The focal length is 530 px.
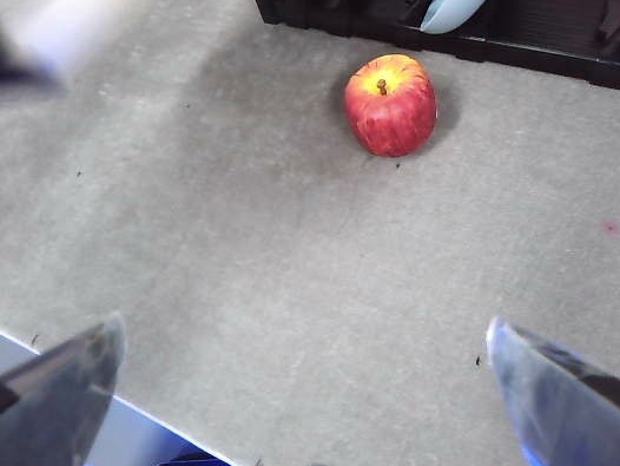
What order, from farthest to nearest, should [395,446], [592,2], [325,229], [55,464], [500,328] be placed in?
[592,2] → [325,229] → [395,446] → [500,328] → [55,464]

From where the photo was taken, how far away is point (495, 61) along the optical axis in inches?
17.69

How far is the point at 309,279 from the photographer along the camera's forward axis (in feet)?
1.333

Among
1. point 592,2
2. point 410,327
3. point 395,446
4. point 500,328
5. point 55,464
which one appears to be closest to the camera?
point 55,464

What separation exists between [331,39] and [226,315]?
27.8 centimetres

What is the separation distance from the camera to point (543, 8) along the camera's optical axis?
0.457m

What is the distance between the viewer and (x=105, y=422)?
40.9 centimetres

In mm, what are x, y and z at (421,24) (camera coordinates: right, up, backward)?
(96, 181, -460)

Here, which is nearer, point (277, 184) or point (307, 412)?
point (307, 412)

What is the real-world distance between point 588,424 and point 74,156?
1.684 feet

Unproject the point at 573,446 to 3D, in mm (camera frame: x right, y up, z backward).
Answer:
(49, -40, -100)

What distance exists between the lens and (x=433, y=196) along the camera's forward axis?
16.25 inches

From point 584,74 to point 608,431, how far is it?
1.318 feet

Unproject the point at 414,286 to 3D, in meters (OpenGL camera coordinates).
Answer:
(0.076, -0.039, -0.386)

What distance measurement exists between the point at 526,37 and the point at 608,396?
424mm

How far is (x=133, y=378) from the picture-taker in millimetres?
404

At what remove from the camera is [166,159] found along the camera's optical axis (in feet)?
1.596

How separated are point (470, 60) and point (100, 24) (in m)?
0.402

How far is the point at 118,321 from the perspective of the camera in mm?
427

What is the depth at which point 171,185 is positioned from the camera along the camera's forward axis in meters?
0.472

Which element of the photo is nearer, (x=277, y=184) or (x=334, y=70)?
(x=277, y=184)

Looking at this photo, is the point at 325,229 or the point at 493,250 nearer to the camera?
the point at 493,250

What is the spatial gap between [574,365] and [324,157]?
1.171ft
